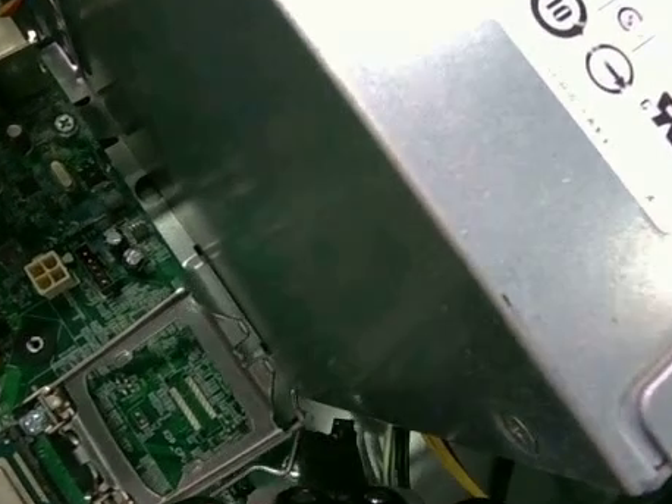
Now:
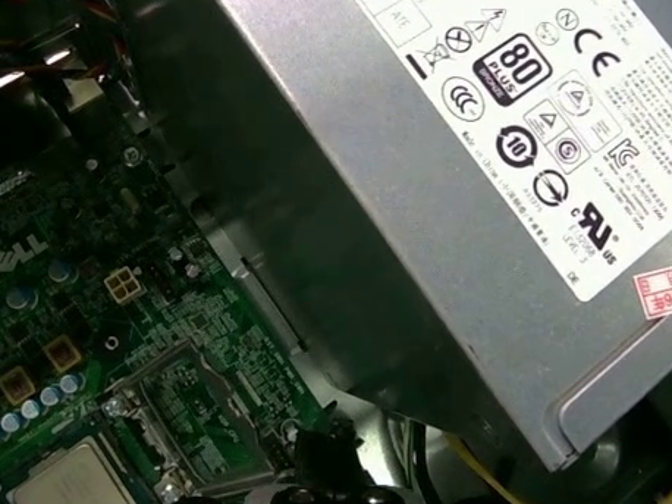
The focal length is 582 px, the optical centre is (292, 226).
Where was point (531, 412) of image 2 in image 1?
[600, 398]
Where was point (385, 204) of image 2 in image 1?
[368, 80]
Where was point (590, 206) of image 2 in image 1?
[666, 97]
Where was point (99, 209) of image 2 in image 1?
[24, 186]
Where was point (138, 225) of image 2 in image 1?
[71, 205]
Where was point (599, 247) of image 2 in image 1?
out of view
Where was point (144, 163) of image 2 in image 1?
[80, 133]
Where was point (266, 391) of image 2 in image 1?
[221, 401]
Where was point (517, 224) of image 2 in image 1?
[565, 117]
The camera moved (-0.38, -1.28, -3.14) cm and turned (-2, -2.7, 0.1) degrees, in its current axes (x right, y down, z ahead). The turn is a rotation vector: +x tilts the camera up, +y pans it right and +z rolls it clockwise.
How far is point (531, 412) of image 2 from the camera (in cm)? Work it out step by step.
In image 1: (600, 398)
Lens distortion: small
Without the rotation = (600, 398) rotated by (2, 2.7, -0.1) degrees = (633, 380)
Parallax in x = 633 - 531 = 102 px
Pixels from centre = 633 - 292 = 341 px
Depth = (focal length × move right - pixels from centre × move ahead) / parallax = (582 × (-0.38) - 341 × (-3.14)) / 102 = (-221.16 - (-1070.74)) / 102 = 849.58 / 102 = 8.3 cm
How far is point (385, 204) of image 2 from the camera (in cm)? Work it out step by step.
In image 1: (368, 80)
Lens distortion: small
Without the rotation = (368, 80) rotated by (2, 2.7, -0.1) degrees = (397, 57)
Parallax in y = 57 - 204 = -147 px
Pixels from centre = 57 - 226 = -169 px
Depth = (focal length × move down - pixels from centre × move ahead) / parallax = (582 × (-1.28) - (-169) × (-3.14)) / (-147) = (-744.96 - 530.66) / (-147) = -1275.62 / (-147) = 8.7 cm
